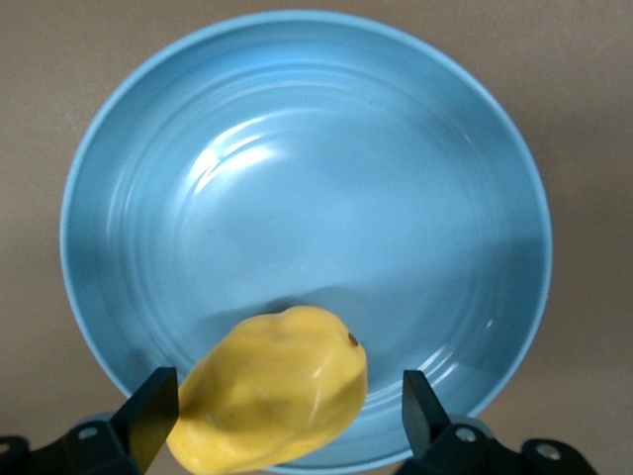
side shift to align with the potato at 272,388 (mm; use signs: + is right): -6
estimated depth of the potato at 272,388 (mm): 133
